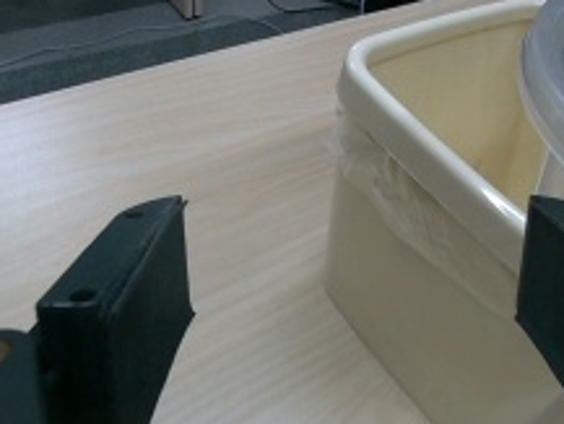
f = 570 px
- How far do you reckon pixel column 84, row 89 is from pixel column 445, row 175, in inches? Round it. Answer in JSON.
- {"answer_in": 14}
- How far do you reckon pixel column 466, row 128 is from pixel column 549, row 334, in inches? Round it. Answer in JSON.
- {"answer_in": 10}
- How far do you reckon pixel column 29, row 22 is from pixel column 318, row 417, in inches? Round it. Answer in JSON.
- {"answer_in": 71}
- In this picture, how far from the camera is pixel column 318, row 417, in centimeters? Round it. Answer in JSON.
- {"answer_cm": 29}
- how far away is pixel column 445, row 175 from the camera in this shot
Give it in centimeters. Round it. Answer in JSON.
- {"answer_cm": 20}
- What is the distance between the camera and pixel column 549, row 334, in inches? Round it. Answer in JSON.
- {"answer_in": 3}
